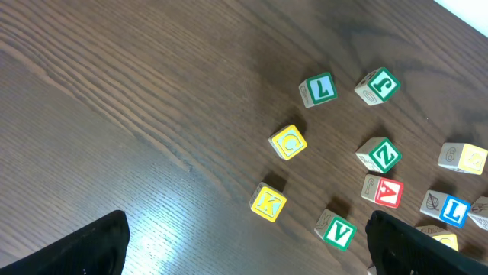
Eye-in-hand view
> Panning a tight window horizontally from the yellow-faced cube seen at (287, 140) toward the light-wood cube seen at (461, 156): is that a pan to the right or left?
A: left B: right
B
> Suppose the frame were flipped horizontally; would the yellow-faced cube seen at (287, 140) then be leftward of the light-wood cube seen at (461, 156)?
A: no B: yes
A
